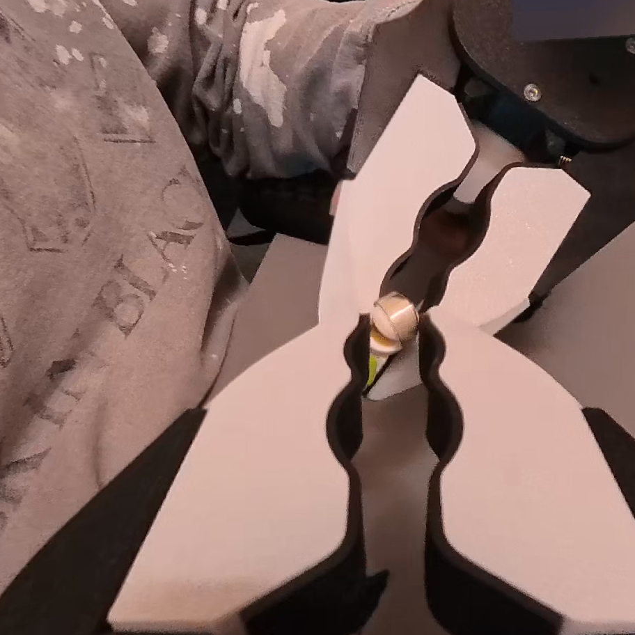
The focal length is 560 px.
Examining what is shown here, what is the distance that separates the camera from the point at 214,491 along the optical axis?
0.264 feet

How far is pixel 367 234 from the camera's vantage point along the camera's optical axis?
15.8 centimetres

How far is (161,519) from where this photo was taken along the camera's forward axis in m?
0.077

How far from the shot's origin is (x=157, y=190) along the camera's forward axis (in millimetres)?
340

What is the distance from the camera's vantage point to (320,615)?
70 millimetres

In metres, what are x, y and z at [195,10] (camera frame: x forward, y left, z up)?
(0.379, 0.071, 0.191)

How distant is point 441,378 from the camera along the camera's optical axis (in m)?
0.100

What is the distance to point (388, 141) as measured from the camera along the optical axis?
16.4 cm

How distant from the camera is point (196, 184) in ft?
1.170

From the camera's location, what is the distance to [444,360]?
105mm

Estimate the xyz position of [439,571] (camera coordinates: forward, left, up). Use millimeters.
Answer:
(69, -16, -33)
